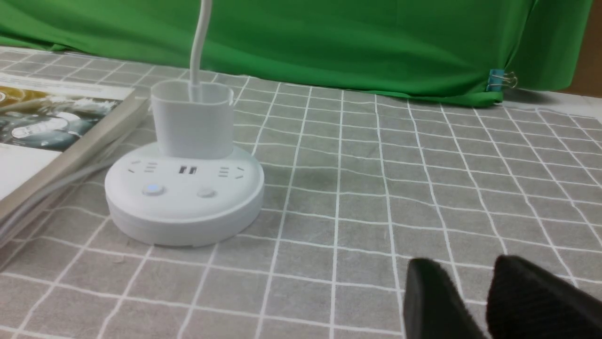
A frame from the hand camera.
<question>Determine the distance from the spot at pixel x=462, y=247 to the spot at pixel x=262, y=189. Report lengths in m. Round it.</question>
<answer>0.18 m</answer>
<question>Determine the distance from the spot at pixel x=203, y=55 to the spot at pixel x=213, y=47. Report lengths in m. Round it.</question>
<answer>0.02 m</answer>
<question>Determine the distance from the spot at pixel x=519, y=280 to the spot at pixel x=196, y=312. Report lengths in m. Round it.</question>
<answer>0.23 m</answer>
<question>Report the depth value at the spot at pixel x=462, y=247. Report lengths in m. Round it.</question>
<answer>0.37 m</answer>
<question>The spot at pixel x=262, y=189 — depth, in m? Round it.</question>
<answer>0.37 m</answer>
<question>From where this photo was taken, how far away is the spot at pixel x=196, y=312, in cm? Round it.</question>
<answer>29 cm</answer>
